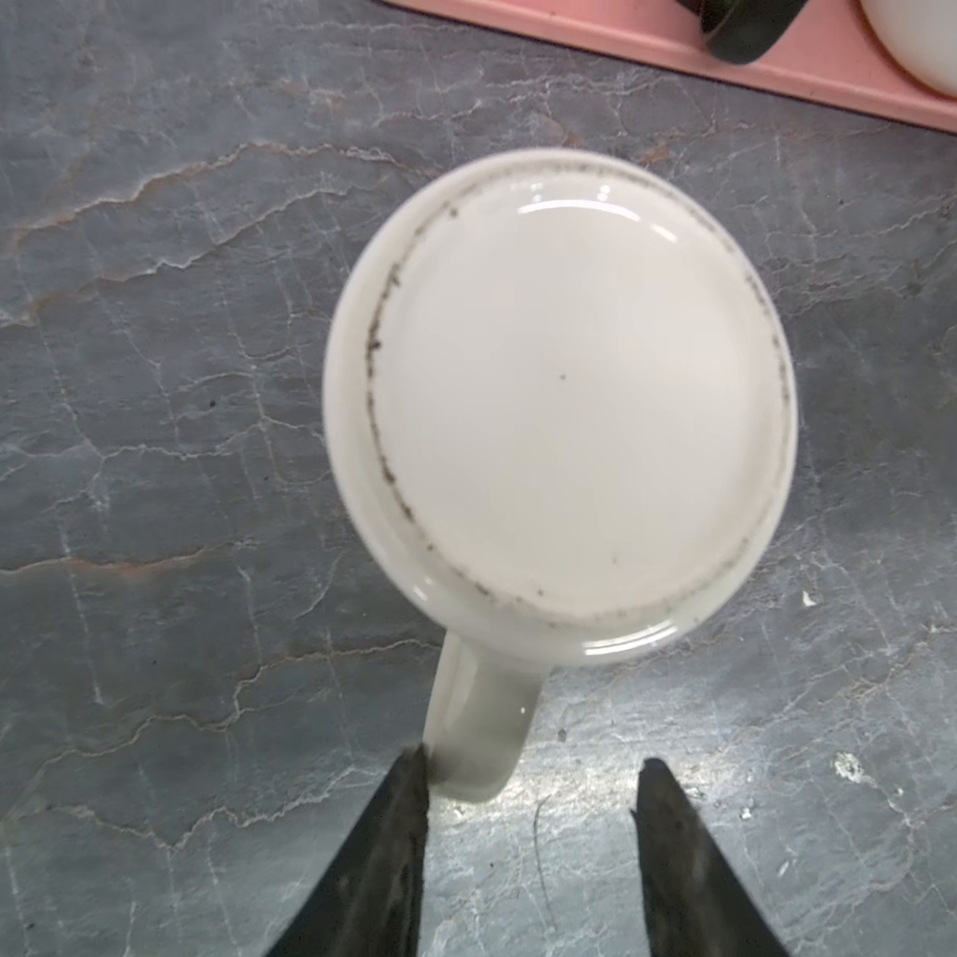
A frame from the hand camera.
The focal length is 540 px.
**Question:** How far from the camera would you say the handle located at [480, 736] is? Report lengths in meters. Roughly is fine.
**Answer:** 0.09m

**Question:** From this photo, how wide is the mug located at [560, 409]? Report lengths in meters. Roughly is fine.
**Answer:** 0.08m

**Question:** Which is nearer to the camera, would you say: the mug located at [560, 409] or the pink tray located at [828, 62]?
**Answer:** the mug

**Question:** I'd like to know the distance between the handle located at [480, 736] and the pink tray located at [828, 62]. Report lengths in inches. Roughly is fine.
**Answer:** 10in

